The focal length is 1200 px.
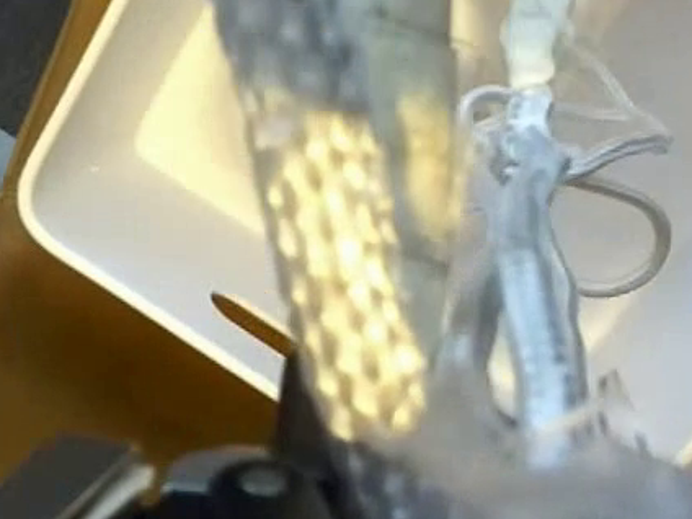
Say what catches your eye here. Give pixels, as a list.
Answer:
- braided rope (348,258)

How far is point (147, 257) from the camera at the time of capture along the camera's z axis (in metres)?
0.594

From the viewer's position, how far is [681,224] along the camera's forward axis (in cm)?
62.7

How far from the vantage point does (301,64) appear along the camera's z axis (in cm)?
13.2

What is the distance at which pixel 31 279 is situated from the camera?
0.582 meters

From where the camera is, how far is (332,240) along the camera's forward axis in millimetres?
135

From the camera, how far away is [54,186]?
51.5cm

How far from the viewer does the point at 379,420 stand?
0.448 ft

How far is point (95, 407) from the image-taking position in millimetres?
557
